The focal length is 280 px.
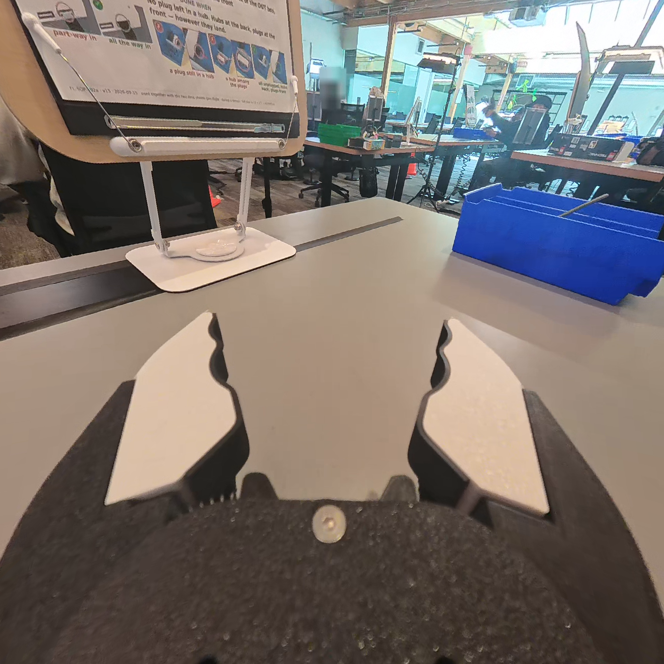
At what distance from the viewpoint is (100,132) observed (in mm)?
265

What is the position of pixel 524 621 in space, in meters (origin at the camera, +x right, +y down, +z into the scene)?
(0.027, 0.041, 0.040)

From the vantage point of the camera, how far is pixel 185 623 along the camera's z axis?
0.04 metres

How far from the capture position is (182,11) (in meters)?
0.28

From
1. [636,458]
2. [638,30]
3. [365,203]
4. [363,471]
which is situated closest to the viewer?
[363,471]

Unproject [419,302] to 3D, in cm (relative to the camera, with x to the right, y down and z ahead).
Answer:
(12.2, -4.1, 38.9)

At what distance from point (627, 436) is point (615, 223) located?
0.49m

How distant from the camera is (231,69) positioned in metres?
0.33

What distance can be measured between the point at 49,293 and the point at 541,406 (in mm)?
479

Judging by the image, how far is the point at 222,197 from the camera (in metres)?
3.35

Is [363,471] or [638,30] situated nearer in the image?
[363,471]

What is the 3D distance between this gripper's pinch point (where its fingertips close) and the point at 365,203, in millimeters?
741

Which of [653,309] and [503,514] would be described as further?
[653,309]

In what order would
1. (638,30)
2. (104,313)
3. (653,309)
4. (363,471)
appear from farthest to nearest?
(638,30) → (653,309) → (104,313) → (363,471)

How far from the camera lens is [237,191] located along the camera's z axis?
3618mm

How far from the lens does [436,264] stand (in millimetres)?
495

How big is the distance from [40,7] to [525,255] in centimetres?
62.0

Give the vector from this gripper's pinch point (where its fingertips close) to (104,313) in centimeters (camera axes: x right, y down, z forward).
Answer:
(-25.7, -1.1, 17.1)

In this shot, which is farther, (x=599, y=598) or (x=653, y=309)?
(x=653, y=309)

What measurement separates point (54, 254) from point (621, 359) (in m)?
2.84

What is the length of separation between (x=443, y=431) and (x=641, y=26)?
7.51m

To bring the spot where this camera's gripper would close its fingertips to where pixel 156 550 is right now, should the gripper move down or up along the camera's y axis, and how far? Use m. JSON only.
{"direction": "down", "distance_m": 0.045}

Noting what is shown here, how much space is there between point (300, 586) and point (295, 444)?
178 millimetres

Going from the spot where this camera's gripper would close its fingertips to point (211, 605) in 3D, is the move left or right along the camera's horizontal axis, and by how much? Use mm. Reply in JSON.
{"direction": "left", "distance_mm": 17}

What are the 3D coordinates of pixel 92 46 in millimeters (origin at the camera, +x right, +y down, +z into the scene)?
(-209, -250, 243)

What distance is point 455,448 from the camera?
6.7 centimetres

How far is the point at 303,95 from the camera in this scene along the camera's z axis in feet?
1.36
